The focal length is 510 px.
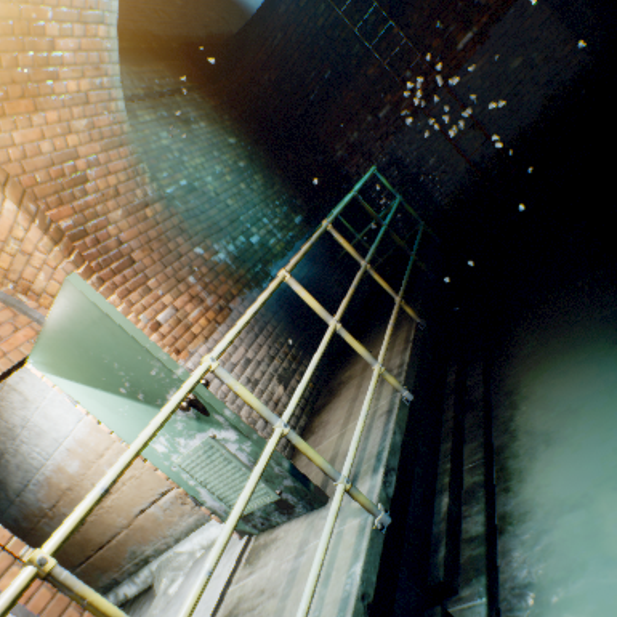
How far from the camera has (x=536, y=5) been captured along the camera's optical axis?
7774mm

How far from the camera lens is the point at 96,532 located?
497 centimetres

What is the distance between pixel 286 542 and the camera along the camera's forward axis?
3.27 meters

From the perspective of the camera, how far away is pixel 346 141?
30.1 ft

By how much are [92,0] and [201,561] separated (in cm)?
467

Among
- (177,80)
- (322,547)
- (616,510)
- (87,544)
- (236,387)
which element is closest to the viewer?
(322,547)

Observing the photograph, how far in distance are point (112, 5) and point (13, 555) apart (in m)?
4.31

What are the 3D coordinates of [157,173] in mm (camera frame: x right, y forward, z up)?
(-1720, 6162, 1481)

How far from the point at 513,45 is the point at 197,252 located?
18.8ft

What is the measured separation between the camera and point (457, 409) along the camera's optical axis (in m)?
4.56

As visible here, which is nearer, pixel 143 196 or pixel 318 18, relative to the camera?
pixel 143 196

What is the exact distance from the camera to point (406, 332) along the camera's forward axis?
4849mm

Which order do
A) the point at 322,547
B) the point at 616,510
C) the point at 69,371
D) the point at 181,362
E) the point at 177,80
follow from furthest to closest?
the point at 177,80 → the point at 181,362 → the point at 69,371 → the point at 616,510 → the point at 322,547

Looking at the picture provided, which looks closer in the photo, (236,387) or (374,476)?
(236,387)

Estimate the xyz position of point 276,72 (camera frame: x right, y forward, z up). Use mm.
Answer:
(-521, 9049, 3742)

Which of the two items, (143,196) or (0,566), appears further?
(143,196)

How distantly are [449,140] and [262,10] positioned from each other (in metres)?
3.54

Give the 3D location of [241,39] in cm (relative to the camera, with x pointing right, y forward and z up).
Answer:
(-108, 900, 422)

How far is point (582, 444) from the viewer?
3364 mm

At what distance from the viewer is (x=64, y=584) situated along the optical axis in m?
1.47

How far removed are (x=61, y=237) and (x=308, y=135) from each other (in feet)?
19.9

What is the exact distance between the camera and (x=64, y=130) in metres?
4.31

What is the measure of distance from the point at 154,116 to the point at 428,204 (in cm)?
465
